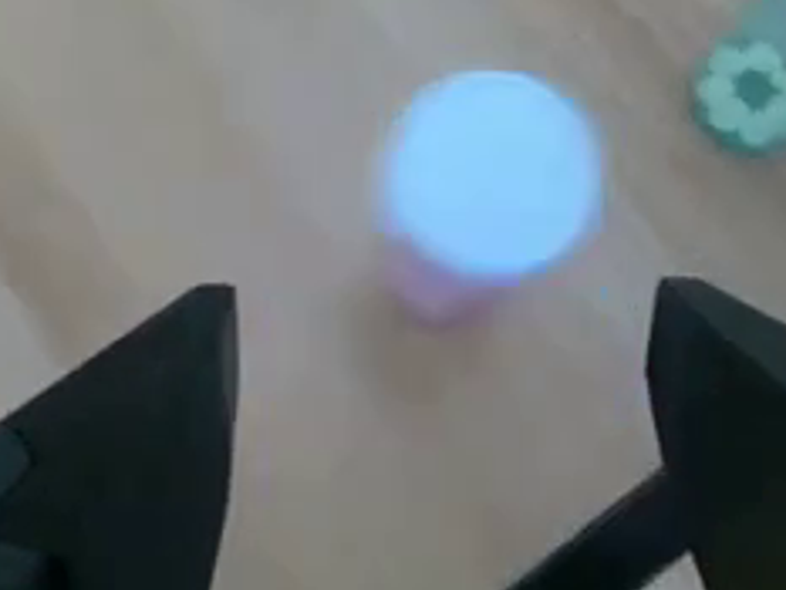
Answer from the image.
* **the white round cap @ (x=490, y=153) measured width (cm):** 2.8
